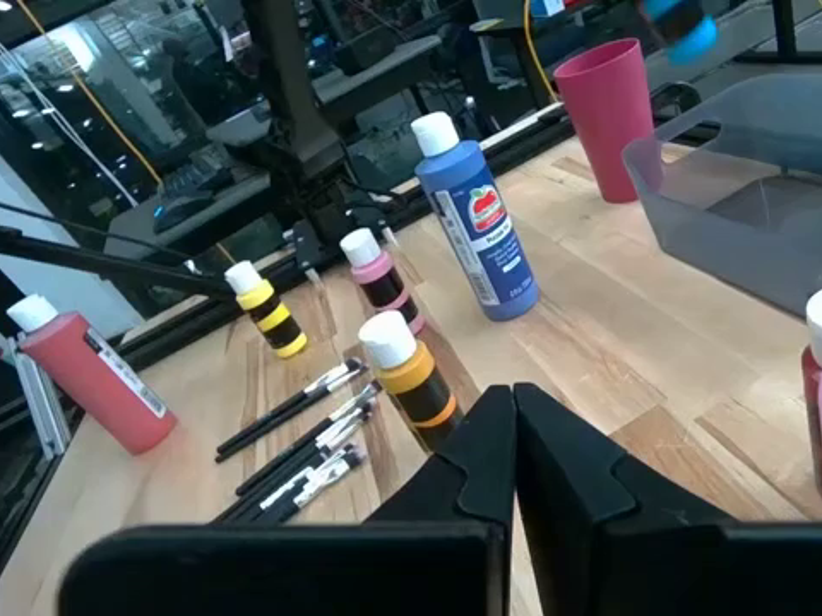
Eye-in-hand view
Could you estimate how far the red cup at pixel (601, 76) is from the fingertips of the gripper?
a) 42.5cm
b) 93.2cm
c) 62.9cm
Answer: a
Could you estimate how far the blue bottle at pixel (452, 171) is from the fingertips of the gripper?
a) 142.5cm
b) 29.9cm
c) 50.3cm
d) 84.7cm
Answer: b
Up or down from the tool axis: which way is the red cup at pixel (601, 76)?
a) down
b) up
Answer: b
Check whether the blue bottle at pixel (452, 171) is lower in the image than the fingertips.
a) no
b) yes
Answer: a
